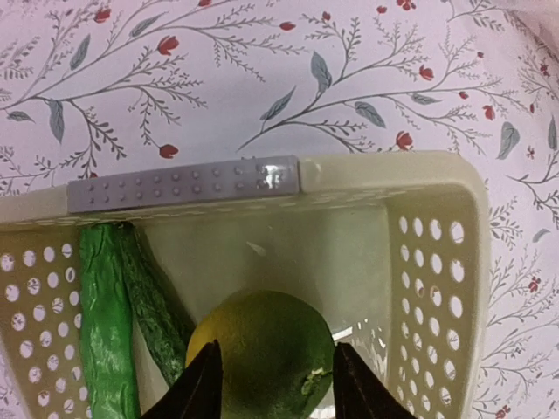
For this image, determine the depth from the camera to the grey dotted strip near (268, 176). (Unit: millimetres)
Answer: 85 millimetres.
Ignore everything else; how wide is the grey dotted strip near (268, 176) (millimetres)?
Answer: 11 millimetres.
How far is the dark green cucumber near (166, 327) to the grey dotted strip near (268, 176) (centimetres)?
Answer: 11.1 centimetres.
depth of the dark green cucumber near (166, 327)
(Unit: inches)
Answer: 5.7 inches.
